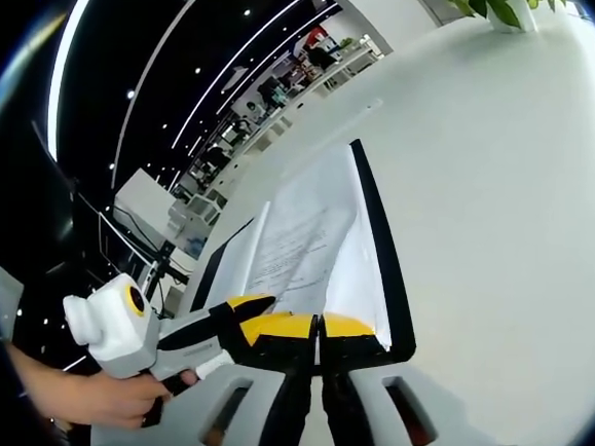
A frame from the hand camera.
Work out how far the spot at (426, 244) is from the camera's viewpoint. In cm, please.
approx. 13.5 centimeters
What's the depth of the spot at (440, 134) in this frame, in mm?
approx. 186 millimeters
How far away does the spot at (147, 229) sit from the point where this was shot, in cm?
approx. 371.9 centimeters
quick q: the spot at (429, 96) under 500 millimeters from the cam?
yes
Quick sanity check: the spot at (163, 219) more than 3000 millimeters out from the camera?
yes
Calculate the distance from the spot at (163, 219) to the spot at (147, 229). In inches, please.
approx. 17.6 inches
